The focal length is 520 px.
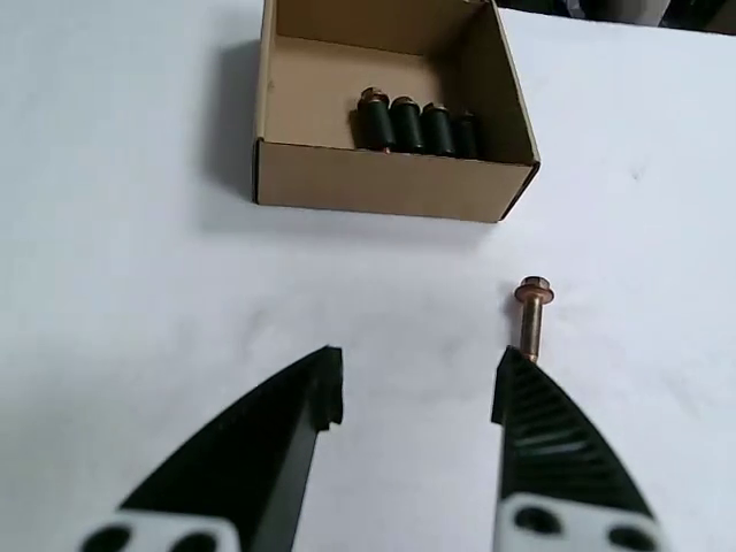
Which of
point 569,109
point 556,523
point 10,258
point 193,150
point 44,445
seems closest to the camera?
point 556,523

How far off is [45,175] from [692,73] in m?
0.50

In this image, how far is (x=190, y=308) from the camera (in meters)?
0.25

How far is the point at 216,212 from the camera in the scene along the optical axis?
284 millimetres

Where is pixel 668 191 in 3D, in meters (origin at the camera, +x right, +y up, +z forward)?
(0.210, 0.059, 0.364)

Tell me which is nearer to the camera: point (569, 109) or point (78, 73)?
point (78, 73)

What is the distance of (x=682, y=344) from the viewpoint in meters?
0.30

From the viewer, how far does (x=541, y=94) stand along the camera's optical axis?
397 mm

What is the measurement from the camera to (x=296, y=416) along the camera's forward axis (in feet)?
0.34

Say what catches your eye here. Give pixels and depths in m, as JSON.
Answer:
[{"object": "copper-coloured bolt", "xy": [533, 316], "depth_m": 0.278}, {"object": "cardboard box", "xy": [380, 184], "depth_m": 0.287}]

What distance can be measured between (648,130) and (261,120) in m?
0.30

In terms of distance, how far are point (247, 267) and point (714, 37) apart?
497 mm

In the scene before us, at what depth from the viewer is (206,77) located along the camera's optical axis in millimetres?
340

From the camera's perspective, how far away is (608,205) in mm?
346

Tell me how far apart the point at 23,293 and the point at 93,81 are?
0.501 ft

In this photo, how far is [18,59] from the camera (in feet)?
1.04

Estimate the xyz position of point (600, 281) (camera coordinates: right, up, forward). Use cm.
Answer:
(13.8, -0.3, 31.0)

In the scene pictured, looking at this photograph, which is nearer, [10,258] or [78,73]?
[10,258]
